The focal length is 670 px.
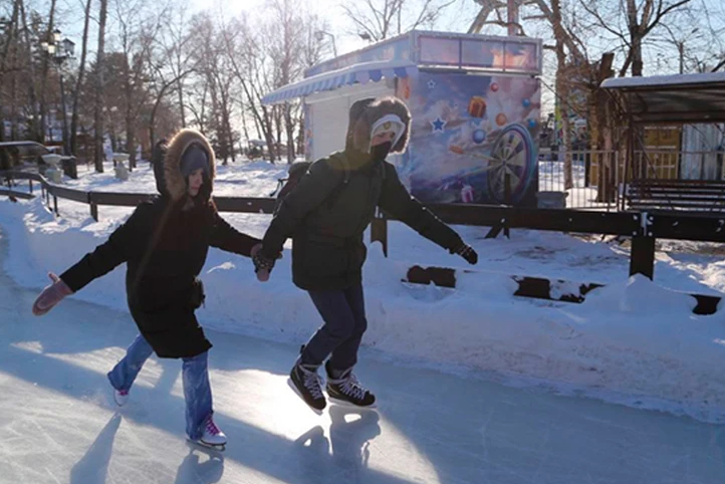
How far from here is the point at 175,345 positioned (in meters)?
2.97

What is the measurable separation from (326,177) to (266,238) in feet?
1.32

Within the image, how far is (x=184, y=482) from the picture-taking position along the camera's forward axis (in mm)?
2764

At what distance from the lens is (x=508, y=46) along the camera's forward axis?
37.2ft

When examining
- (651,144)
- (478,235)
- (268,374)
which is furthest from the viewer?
(651,144)

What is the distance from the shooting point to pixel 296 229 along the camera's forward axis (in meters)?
3.20

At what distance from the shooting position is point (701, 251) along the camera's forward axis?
9.25 metres

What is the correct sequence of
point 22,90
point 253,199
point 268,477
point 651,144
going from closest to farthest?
point 268,477, point 253,199, point 651,144, point 22,90

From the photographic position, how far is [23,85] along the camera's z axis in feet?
115

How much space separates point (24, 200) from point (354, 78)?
9.17 meters

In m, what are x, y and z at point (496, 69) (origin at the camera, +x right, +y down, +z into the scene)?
(2.24, -2.87, 11.24)

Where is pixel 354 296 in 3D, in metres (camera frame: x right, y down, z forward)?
(-0.04, 0.28, 3.42)

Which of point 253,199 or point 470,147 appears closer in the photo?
point 253,199

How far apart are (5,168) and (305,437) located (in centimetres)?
2283

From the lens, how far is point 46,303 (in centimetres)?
297

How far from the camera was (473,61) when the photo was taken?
36.3 feet

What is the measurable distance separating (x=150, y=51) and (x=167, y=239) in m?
32.4

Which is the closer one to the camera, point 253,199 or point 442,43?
point 253,199

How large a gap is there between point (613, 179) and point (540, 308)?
29.8ft

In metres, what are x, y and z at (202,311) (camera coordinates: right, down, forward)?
(-1.36, 0.59, 5.70)

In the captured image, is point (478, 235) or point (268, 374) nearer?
point (268, 374)

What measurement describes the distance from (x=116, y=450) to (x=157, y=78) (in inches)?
1284

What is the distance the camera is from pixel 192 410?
3090mm
